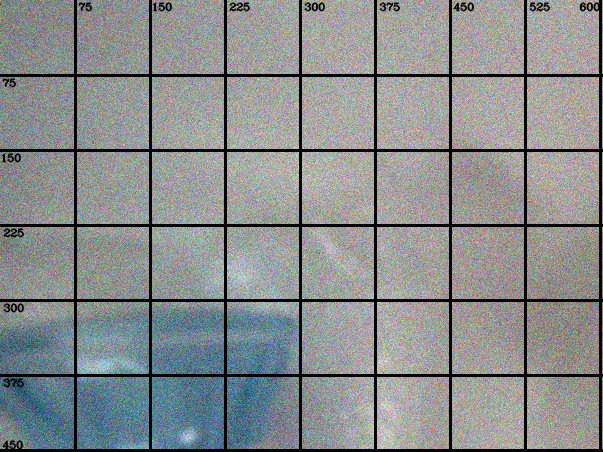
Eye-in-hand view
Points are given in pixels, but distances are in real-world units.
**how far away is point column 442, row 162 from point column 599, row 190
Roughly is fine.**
0.10 m

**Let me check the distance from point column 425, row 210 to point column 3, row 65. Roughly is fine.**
0.22 m

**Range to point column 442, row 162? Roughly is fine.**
0.26 m

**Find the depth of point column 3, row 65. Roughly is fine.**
0.29 m

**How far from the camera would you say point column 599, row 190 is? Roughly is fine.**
0.25 m

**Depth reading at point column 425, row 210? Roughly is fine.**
0.25 m

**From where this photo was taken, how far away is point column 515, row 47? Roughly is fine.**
0.29 m

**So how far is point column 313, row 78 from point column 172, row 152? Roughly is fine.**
0.08 m

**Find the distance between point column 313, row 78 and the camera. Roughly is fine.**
0.28 m

